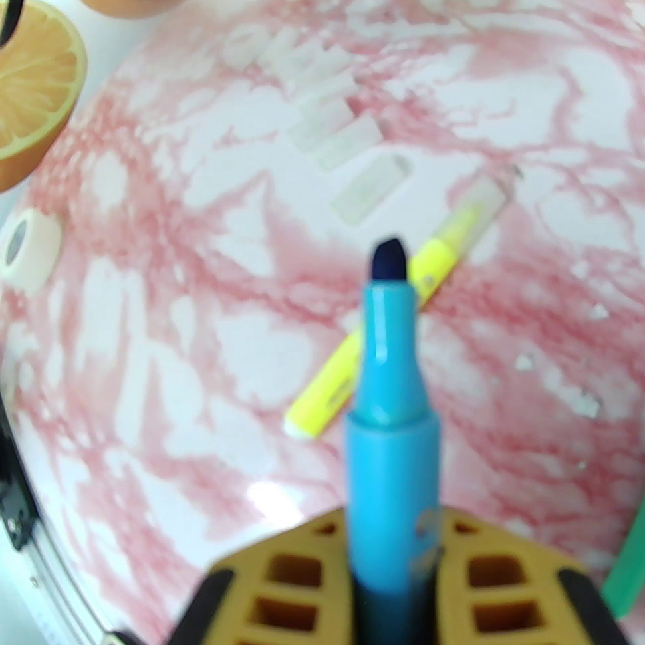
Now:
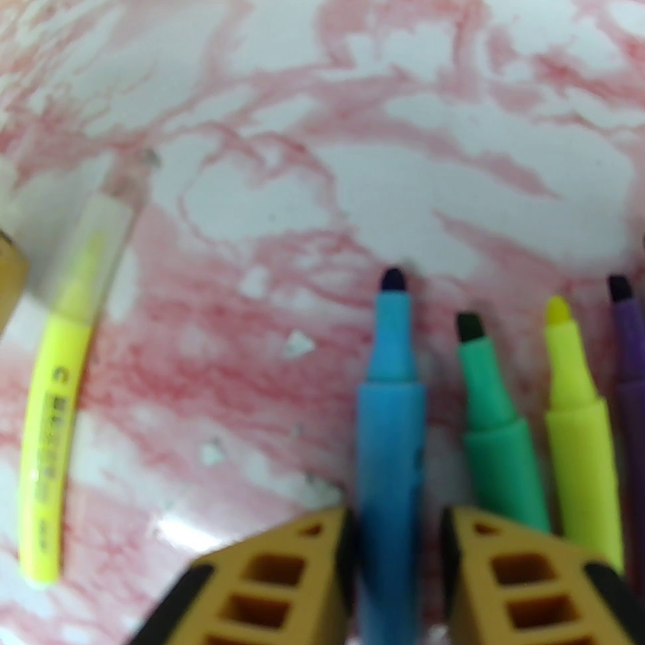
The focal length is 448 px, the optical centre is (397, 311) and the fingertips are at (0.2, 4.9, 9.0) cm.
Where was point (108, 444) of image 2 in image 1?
[438, 340]
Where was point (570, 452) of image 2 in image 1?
out of view
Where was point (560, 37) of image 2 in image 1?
out of view
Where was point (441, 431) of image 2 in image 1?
out of view
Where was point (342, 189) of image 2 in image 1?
[637, 233]
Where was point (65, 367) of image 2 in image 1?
[432, 277]
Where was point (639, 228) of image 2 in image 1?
out of view
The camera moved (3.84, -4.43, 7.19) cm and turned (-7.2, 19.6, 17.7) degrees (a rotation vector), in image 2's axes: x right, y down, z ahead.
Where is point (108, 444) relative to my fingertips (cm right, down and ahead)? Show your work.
Match in image 1: (438, 340)
Lens distortion: too large to triangulate
Depth by eye ≈ 10.1 cm
Right of the camera ≈ -8.3 cm
Down from the camera ≈ 3.8 cm
From the fingertips = (right, down, depth) − fingertips = (-8.3, 3.8, 10.1) − (0.2, 4.9, 9.0) = (-8.5, -1.1, 1.1) cm
If I closed now, would that point be between the fingertips? no
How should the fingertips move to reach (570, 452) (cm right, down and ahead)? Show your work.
Match in image 1: out of view, so can't triangulate
Depth by eye ≈ 9.0 cm
Right of the camera ≈ 3.8 cm
Down from the camera ≈ 3.1 cm
From the fingertips = (right, down, depth) − fingertips = (3.8, 3.1, 9.0) − (0.2, 4.9, 9.0) = (3.6, -1.8, 0.0) cm
If I closed now, would that point be between the fingertips? maybe
